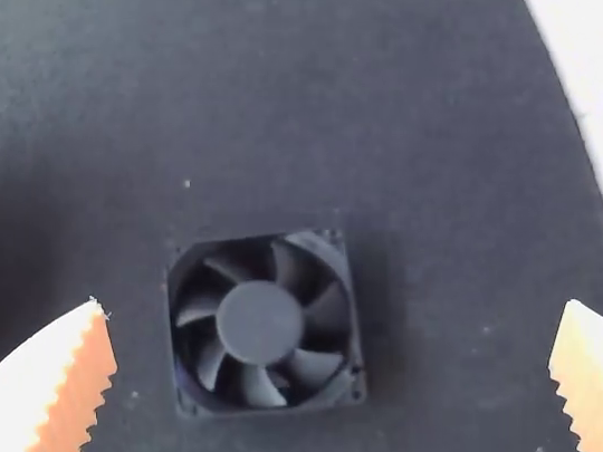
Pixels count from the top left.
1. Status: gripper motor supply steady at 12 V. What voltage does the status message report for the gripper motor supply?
12 V
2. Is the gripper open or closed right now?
Open
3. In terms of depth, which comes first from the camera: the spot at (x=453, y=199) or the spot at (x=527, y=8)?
The spot at (x=453, y=199)
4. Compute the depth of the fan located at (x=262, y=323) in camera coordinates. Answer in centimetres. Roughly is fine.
30 cm
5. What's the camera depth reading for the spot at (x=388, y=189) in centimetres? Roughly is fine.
35 cm
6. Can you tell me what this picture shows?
A small square black cooling fan lies on a dark surface, with pale orange-tinged gripper fingers at the left and right edges.
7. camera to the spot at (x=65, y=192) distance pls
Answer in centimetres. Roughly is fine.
36 cm
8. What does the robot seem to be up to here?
It seems to be lining up to pick up the fan.
